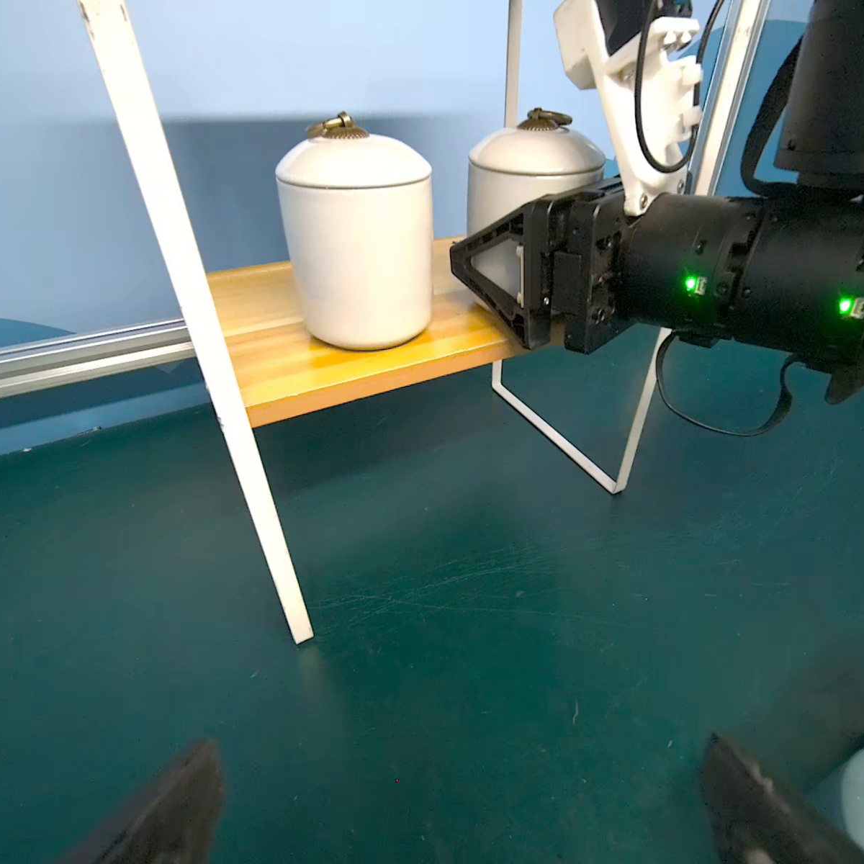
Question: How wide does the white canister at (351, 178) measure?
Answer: roughly 7.0 centimeters

